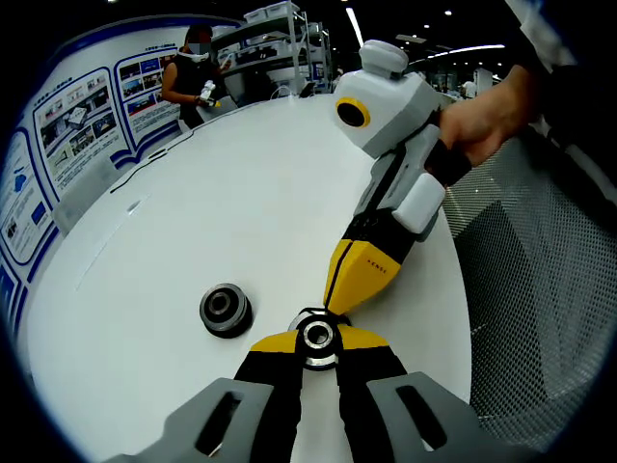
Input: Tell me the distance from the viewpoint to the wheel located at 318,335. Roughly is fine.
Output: 12 centimeters
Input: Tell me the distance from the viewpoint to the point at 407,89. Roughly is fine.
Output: 10 centimeters
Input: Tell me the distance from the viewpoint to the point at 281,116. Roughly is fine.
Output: 72 centimeters
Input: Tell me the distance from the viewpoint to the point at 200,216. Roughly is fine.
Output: 26 centimeters
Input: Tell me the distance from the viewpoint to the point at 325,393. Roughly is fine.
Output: 11 centimeters
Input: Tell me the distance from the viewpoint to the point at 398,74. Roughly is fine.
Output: 10 centimeters
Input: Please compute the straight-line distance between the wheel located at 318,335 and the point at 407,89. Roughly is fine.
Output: 17 centimeters
